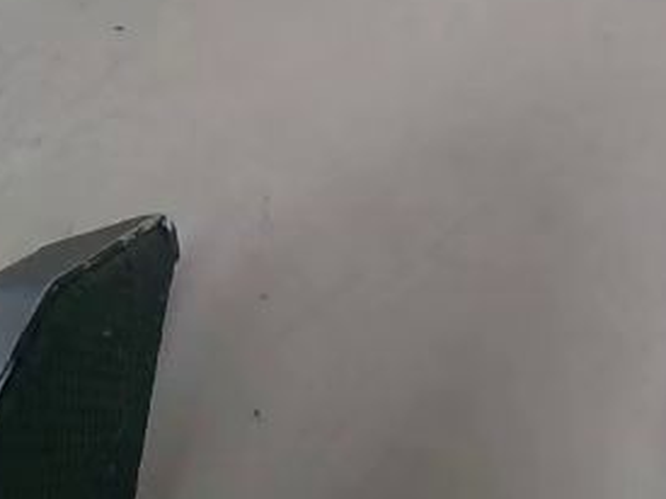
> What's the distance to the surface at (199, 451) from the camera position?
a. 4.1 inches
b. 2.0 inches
a.
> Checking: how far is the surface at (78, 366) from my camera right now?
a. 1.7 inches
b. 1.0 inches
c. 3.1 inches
c.
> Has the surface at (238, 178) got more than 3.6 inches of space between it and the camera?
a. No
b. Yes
b.
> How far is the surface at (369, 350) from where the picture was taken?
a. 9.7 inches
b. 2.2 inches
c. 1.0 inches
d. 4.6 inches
d.
